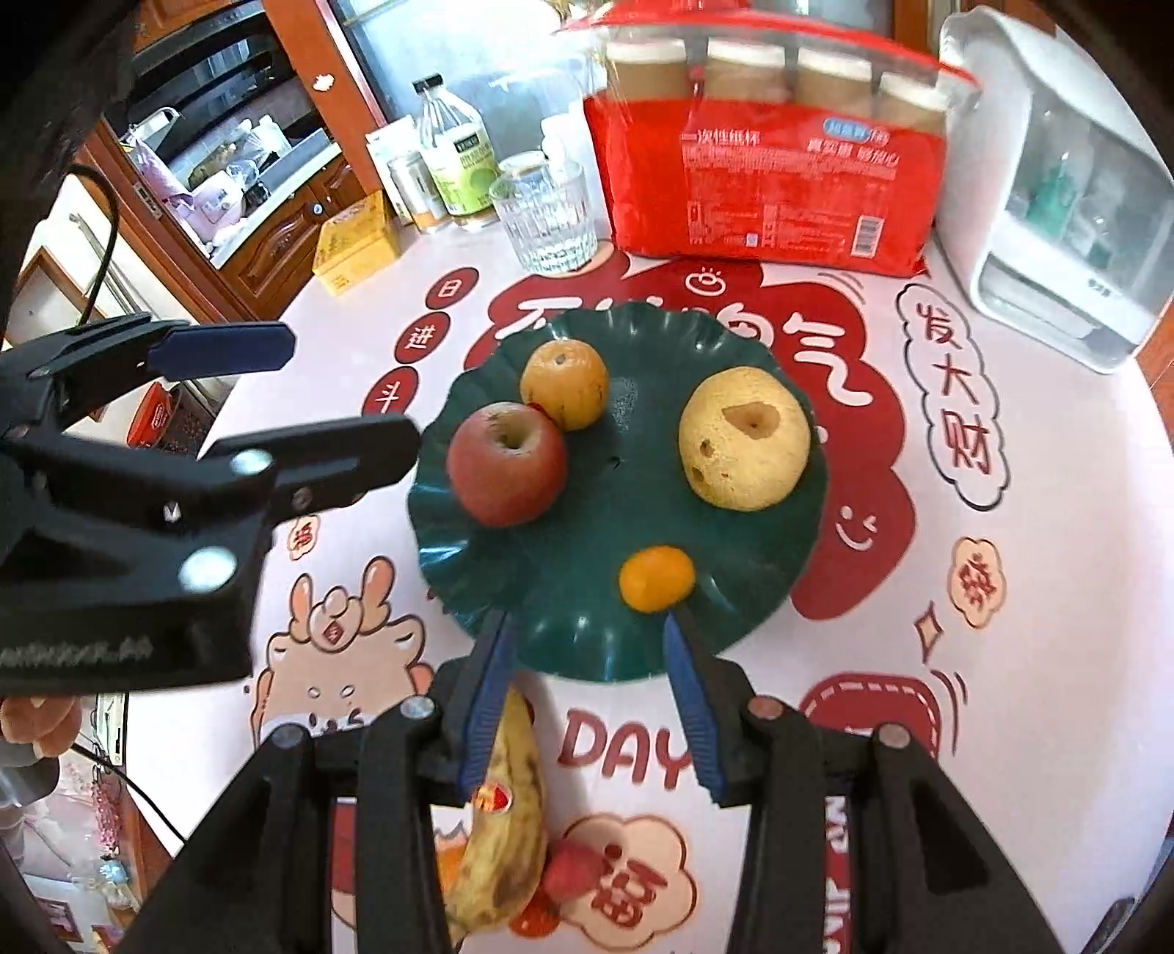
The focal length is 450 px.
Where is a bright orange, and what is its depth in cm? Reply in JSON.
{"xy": [564, 379], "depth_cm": 23.5}
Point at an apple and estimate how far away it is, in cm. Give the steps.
Position in the image: (507, 452)
Edge pixels: (492, 404), (522, 522)
Apparent size = sqrt((522 - 492)^2 + (522 - 404)^2) = 122 px
Real size: about 6.4 cm
Distance from the camera = focal length * real size / apparent size = 450 * 6.4 / 122 = 23.6 cm
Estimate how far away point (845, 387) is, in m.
0.26
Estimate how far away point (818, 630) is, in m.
0.21
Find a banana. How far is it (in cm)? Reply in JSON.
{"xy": [499, 875], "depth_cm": 13.9}
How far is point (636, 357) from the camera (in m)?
0.28
